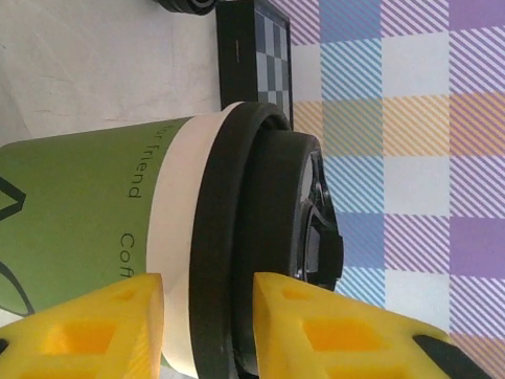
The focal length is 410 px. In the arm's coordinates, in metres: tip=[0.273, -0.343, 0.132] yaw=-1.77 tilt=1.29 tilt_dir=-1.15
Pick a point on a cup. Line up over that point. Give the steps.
Cup: pixel (84, 222)
Spot straight below the gripper: (207, 295)
Error right in the image ≈ 0.003 m
Error up in the image ≈ 0.016 m
Image right, in the arm's axes = (cos(yaw), sin(yaw)) = (cos(-1.77), sin(-1.77)) = (-0.198, -0.980)
Image up, in the arm's axes = (-sin(yaw), cos(yaw)) = (0.980, -0.198)
Move = error right × image right + error up × image up = 0.003 × (-0.198, -0.980) + 0.016 × (0.980, -0.198) = (0.015, -0.006) m
New position = tip + move = (0.273, -0.343) + (0.015, -0.006) = (0.288, -0.349) m
Distance to move = √(0.015² + (-0.006)²) = 0.016 m
Lined up before moving (within 0.02 m)? 0.016 < 0.02, so yes
